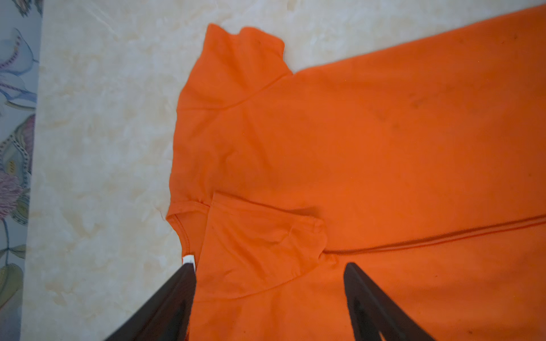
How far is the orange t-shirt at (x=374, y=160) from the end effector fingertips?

About 186 millimetres from the orange t-shirt at (x=374, y=160).

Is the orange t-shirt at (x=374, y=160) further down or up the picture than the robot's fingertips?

In the picture, the orange t-shirt at (x=374, y=160) appears further up.

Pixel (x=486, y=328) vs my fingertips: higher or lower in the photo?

In the photo, pixel (x=486, y=328) appears lower than the fingertips.

